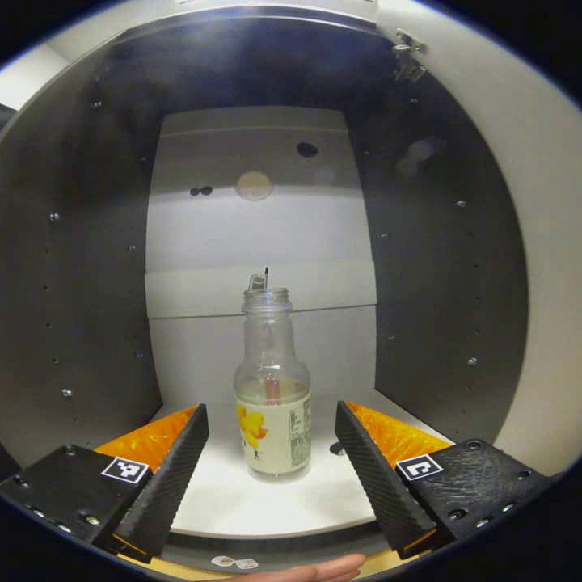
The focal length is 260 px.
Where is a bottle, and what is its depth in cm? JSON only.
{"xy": [273, 381], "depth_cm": 18.5}
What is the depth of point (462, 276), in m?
0.226
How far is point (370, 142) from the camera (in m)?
0.350
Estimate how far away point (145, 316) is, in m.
0.358
